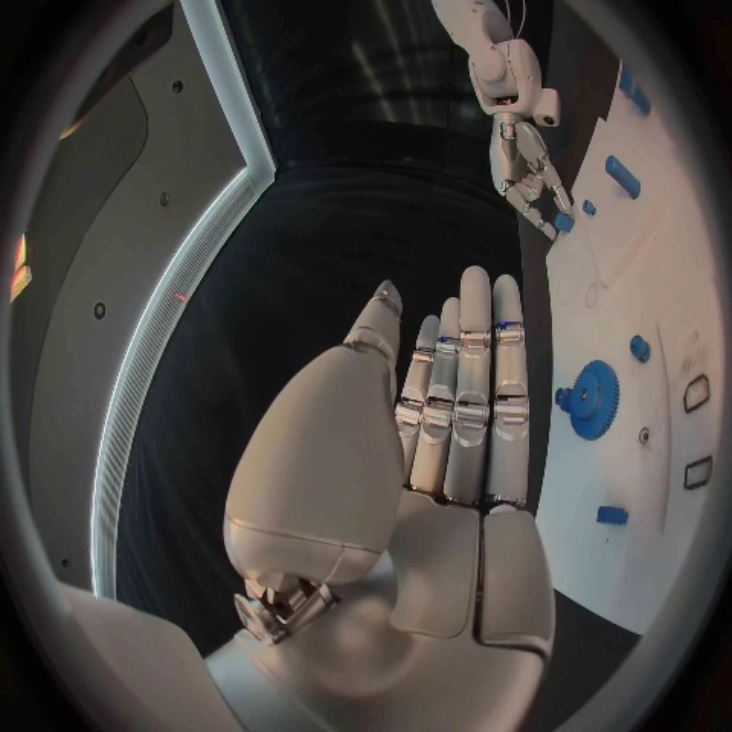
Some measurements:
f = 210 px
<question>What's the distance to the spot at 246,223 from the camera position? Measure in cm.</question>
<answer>Approximately 110.0cm</answer>
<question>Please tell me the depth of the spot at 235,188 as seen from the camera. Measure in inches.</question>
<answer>Approximately 39.7in</answer>
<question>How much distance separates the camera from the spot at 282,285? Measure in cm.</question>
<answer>Approximately 87.1cm</answer>
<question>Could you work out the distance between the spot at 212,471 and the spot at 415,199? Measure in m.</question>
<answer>Approximately 1.384m</answer>
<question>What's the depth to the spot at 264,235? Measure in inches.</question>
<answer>Approximately 39.9in</answer>
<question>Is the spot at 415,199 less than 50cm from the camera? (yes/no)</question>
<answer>No</answer>
